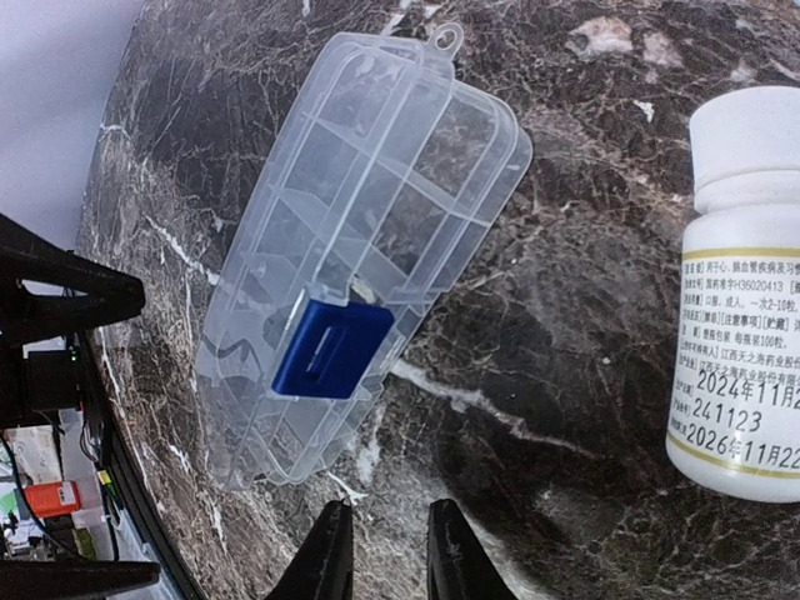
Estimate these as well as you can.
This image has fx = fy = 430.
**Question:** In image coordinates, is the end effector's position left of the white cap at column 745, row 131? (Y/N)
**Answer:** Y

**Question:** With the gripper camera fixed, should the white pill bottle be shifted right or left to centre it horizontally?
**Answer:** left

**Question:** Is the blue latch to the right of the robot's fingers? (Y/N)
**Answer:** N

**Question:** The white pill bottle is the target. Does the blue latch need to go farther from the camera or closer to it to reach it? Answer with one word.
**Answer:** closer

